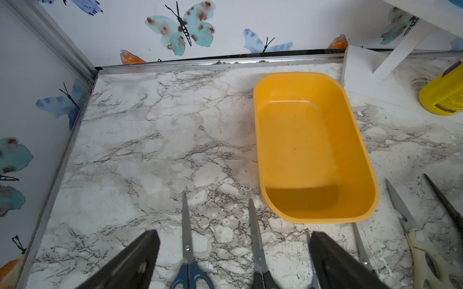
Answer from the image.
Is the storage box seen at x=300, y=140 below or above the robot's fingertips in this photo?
Above.
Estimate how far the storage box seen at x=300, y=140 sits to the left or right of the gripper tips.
Right by 132 millimeters.
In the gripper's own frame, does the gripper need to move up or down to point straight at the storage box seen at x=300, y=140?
Down.
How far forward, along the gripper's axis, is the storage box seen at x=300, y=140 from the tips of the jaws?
229 millimeters.
